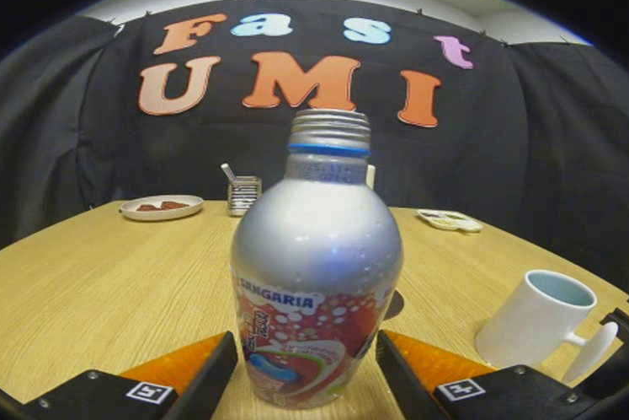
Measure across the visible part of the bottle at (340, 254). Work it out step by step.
Physical size ≈ 6.9 cm
Edges: (230, 270), (401, 246)
Apparent size = √((401 - 230)² + (270 - 246)²) = 173 px
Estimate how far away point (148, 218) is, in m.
0.524
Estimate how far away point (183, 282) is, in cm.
31.7
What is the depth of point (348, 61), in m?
0.695
